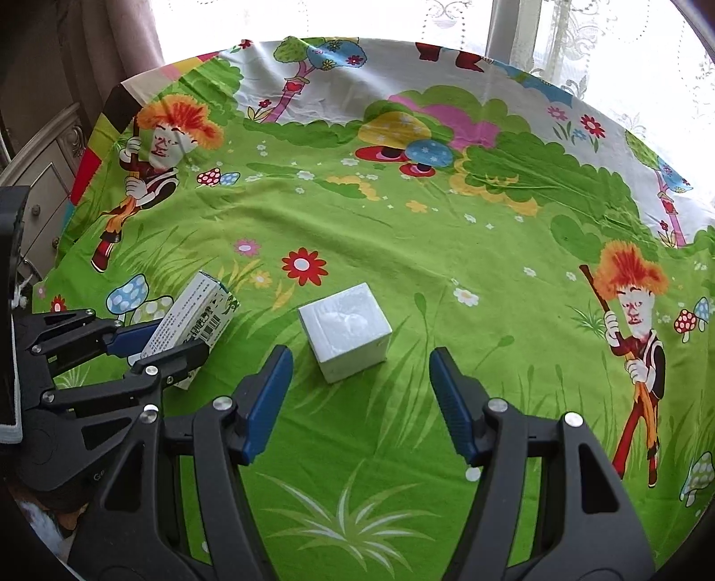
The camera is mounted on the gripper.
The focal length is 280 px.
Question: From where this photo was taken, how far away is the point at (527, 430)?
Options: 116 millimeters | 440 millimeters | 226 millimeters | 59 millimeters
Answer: 59 millimeters

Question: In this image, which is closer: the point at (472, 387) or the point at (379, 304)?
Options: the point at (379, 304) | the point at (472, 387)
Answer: the point at (472, 387)

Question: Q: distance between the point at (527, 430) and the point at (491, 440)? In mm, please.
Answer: 11 millimeters

